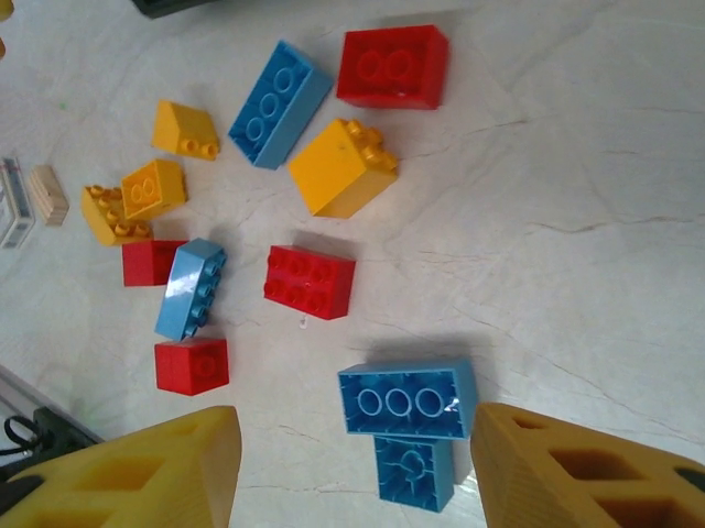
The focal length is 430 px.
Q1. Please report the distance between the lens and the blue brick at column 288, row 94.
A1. Around 24 centimeters

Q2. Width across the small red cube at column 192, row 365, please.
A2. Around 5 centimeters

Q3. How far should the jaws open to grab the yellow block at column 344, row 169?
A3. Around 5 centimeters

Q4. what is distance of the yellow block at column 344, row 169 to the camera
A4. Around 20 centimeters

